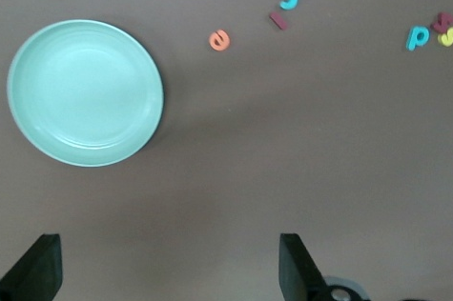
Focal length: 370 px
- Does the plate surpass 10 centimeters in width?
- yep
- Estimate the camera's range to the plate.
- The depth is 49.6 centimeters.
